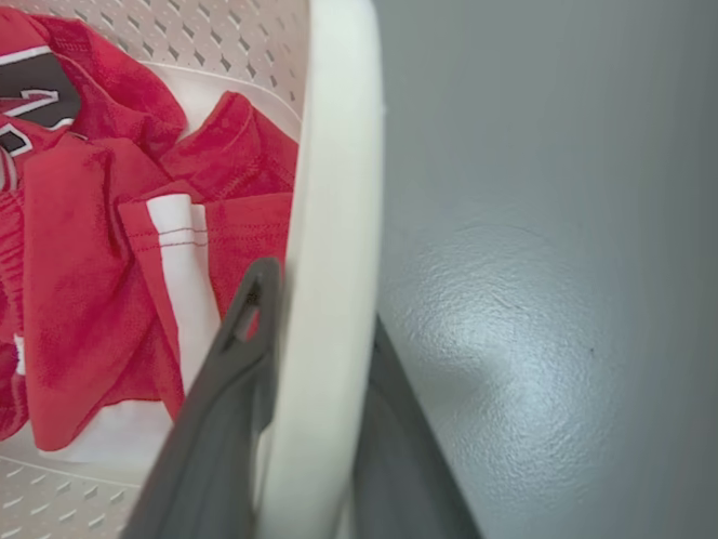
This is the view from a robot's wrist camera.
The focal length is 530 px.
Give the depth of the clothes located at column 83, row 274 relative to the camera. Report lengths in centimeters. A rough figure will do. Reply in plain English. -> From the look of it, the clothes located at column 83, row 274 are 18cm from the camera.
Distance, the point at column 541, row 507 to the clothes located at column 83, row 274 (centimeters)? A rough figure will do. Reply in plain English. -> A string stretched from the point at column 541, row 507 to the clothes located at column 83, row 274 would measure 21cm.
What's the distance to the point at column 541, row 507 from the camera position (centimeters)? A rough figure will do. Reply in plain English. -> The estimated depth of the point at column 541, row 507 from the camera is 24cm.
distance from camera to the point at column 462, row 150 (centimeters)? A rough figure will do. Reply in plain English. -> The point at column 462, row 150 is at a depth of 23cm.
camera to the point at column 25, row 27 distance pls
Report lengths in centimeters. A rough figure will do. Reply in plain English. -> Looking through the camera, the point at column 25, row 27 is about 16cm away.
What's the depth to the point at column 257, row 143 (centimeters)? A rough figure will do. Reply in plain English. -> The range from the camera to the point at column 257, row 143 is 20cm.
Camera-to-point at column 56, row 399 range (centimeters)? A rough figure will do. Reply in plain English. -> The camera sees the point at column 56, row 399 at a depth of 18cm.
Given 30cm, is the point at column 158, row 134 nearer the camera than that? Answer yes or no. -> yes
